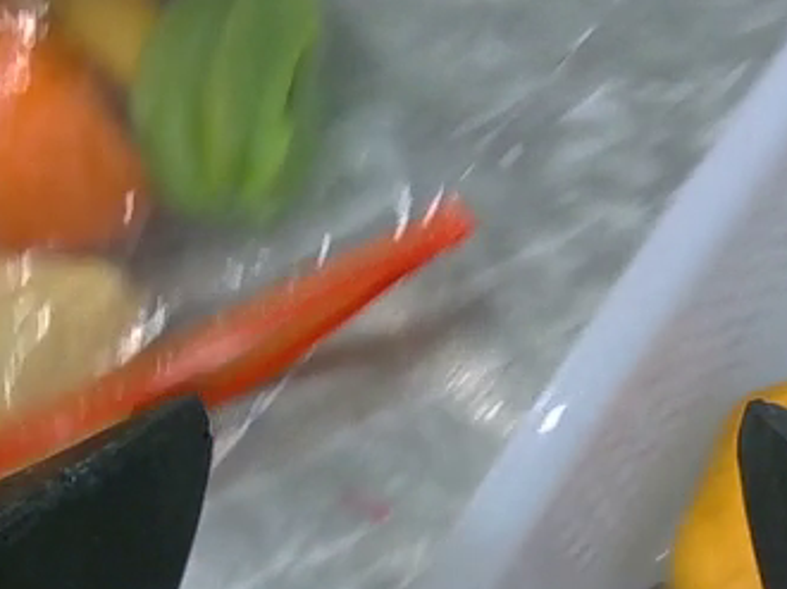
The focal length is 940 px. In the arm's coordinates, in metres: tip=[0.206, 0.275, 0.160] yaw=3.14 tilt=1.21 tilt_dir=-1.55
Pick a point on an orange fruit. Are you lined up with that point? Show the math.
Orange fruit: at (10, 141)
Going straight down, the gripper lands at: (491, 476)
Error right in the image: about -0.147 m
Error up in the image: about 0.107 m
Image right, in the arm's axes = (cos(yaw), sin(yaw)) = (cos(3.14), sin(3.14)) = (-1.000, 0.002)
Image up, in the arm's axes = (-sin(yaw), cos(yaw)) = (-0.002, -1.000)
Move = error right * image right + error up * image up = -0.147 * (-1.000, 0.002) + 0.107 * (-0.002, -1.000) = (0.147, -0.107) m
Target = tip + move = (0.206, 0.275) + (0.147, -0.107) = (0.353, 0.168) m
Length of the move = sqrt(0.147^2 + (-0.107)^2) = 0.182 m
Lined up (within 0.02 m)? 0.182 >= 0.02, so no
